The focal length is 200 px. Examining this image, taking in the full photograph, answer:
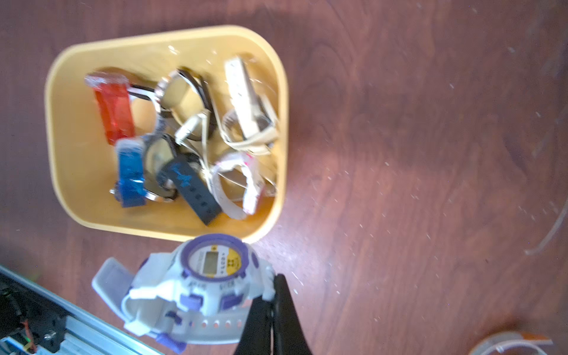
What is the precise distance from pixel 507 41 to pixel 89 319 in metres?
0.584

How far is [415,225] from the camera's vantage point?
19.6 centimetres

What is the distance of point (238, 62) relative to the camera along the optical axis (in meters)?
0.158

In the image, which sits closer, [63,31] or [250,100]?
[250,100]

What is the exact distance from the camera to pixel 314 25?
19.7 cm

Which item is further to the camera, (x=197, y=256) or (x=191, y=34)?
(x=191, y=34)

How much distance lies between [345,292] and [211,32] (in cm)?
26.4

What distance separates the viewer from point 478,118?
0.580 ft

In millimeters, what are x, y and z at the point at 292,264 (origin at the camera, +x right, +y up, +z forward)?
(19, -94, 225)

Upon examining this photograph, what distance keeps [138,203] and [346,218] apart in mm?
222

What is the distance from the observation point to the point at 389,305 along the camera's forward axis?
208mm

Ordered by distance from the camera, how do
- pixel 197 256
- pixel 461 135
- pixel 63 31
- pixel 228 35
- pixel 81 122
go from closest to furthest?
1. pixel 197 256
2. pixel 228 35
3. pixel 461 135
4. pixel 81 122
5. pixel 63 31

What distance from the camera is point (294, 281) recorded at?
22.7 cm

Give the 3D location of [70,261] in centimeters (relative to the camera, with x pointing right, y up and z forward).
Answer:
(-30.7, -12.1, 29.8)

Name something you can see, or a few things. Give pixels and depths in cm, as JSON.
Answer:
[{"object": "yellow storage box", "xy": [61, 153], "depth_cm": 20.8}]

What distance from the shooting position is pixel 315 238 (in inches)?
8.57

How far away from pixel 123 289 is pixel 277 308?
0.077 metres

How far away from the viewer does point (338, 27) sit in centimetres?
19.3
